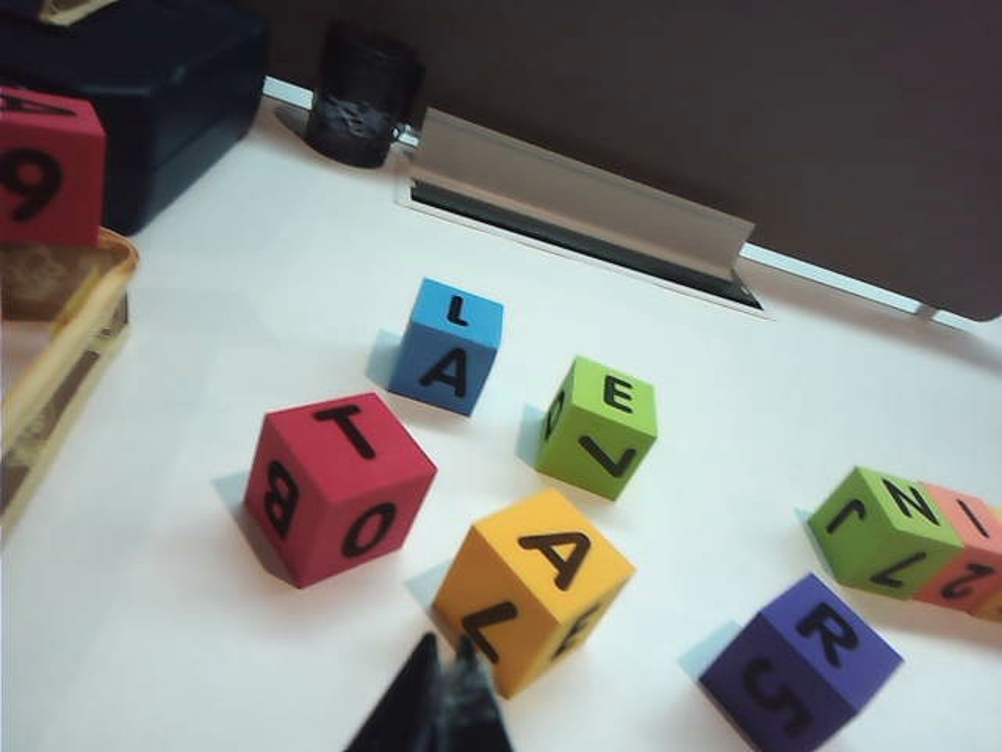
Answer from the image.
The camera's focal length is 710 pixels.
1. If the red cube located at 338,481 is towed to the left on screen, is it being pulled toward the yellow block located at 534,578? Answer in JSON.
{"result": "no"}
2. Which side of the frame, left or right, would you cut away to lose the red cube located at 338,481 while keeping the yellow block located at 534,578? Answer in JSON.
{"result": "left"}
